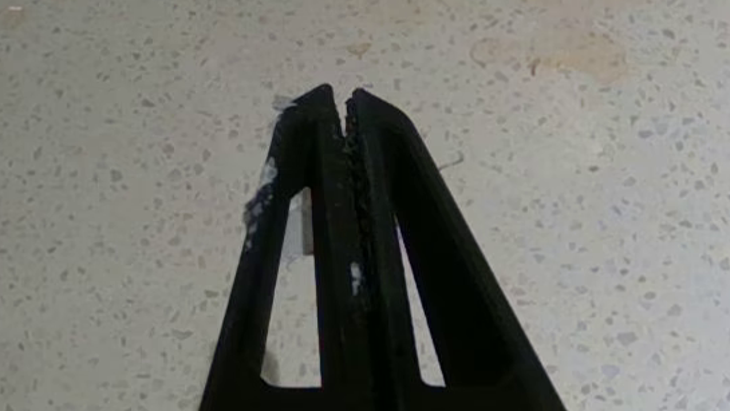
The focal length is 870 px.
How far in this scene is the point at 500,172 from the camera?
0.311 meters

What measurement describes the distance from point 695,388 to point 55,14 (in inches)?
10.82

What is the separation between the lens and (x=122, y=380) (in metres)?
0.282

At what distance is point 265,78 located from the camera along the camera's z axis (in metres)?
0.328

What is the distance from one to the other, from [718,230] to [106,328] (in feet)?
0.682

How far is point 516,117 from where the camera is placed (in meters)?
0.319

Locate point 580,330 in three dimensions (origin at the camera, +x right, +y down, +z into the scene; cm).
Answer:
(6.8, 3.9, 28.9)

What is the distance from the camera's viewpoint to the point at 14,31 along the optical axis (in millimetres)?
341

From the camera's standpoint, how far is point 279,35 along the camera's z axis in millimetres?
336

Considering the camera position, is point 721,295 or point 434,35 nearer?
point 721,295

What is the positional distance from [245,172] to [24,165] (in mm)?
86

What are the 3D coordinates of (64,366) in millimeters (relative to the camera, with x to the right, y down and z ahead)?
(-102, 54, 284)

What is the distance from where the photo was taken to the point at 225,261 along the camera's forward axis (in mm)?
297

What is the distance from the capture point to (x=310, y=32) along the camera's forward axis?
33.6 centimetres

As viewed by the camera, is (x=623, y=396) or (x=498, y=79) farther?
(x=498, y=79)

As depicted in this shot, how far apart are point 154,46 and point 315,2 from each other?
2.64 inches

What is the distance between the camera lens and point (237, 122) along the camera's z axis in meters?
0.321

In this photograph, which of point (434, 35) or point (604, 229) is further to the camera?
point (434, 35)

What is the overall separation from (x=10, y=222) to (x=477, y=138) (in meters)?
0.174

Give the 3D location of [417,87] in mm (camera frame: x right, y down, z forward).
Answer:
(18, -45, 324)

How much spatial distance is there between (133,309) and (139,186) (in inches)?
1.86
